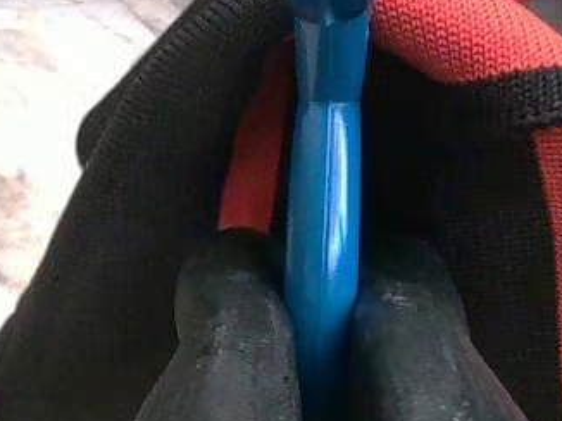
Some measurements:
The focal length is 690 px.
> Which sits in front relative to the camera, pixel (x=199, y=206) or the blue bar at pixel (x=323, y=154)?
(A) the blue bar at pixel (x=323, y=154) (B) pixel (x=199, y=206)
(A) the blue bar at pixel (x=323, y=154)
